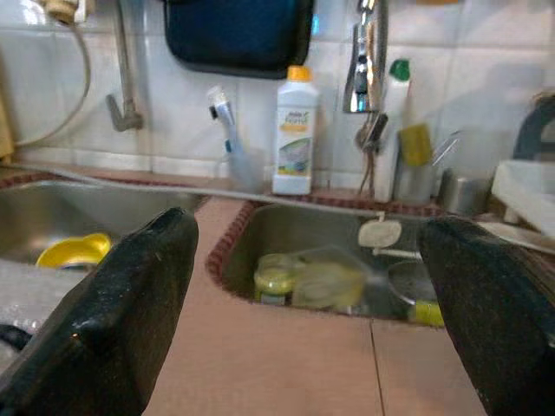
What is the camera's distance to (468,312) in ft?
0.256

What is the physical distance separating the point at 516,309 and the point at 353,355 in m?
0.248

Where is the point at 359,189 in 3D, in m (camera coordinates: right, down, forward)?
(0.163, -0.029, 0.691)

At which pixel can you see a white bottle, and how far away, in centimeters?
(293, 130), 60.7 centimeters

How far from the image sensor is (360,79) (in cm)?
44.8

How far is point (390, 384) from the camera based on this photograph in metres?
0.261

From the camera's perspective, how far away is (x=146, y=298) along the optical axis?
0.067m

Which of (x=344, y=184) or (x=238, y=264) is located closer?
(x=238, y=264)

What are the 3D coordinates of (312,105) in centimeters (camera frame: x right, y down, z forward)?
(6.0, -16.7, 59.0)

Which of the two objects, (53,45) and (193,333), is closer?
(193,333)

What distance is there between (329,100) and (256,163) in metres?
0.184

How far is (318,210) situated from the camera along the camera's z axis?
2.013 feet

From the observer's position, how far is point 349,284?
593 mm

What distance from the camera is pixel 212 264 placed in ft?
1.362

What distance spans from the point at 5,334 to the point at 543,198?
0.599 metres

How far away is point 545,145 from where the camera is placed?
1.874 feet

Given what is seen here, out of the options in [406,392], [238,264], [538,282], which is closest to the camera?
[538,282]

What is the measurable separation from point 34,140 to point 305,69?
2.003 ft
